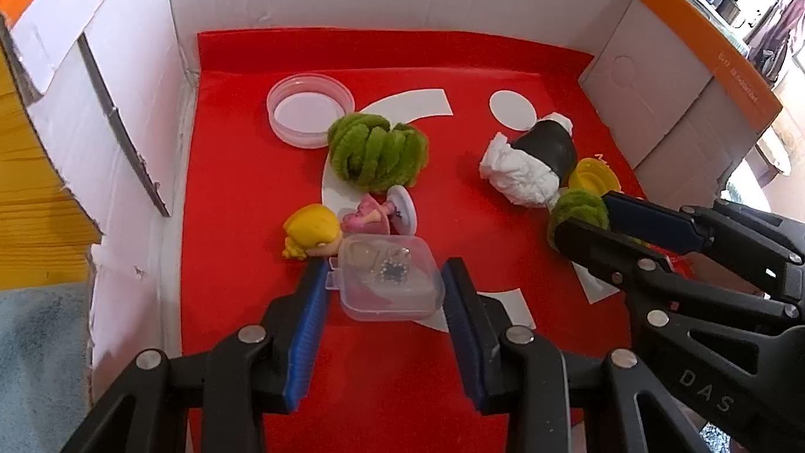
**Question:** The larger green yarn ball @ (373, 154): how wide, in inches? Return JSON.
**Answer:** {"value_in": 1.5}

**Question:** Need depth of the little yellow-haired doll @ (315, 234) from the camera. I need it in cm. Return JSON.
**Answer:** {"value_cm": 12.0}

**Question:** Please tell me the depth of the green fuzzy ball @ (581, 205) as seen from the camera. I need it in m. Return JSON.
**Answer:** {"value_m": 0.141}

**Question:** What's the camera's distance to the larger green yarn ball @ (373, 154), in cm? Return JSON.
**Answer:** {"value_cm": 13.7}

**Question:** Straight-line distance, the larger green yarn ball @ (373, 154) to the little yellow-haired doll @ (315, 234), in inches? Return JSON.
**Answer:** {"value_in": 1.5}

